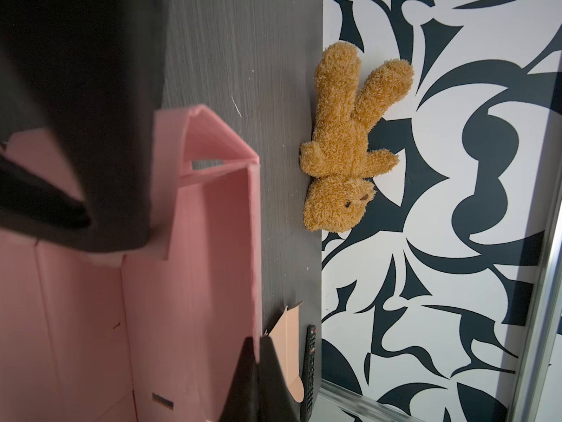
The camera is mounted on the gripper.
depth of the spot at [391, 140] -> 54.4cm
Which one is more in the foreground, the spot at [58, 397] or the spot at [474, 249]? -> the spot at [58, 397]
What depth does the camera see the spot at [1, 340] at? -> 9.5cm
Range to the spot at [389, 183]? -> 56.4cm
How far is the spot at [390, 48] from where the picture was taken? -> 50.8cm
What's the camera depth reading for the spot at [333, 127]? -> 44.4cm
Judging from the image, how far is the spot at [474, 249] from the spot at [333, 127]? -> 38.1cm
